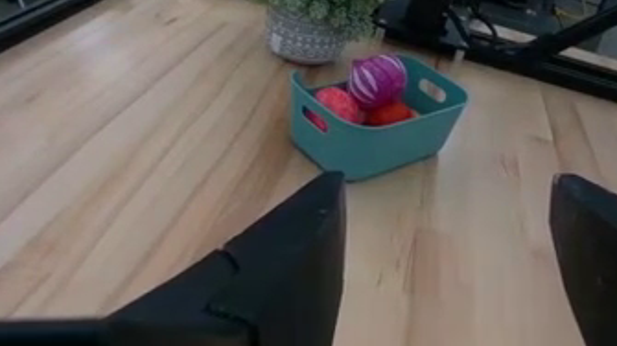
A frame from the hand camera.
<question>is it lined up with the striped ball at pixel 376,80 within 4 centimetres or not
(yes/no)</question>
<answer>no</answer>
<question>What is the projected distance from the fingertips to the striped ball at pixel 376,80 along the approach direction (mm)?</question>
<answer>The striped ball at pixel 376,80: 397 millimetres.</answer>
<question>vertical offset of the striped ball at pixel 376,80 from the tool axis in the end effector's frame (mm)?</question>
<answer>Move 103 millimetres down.</answer>
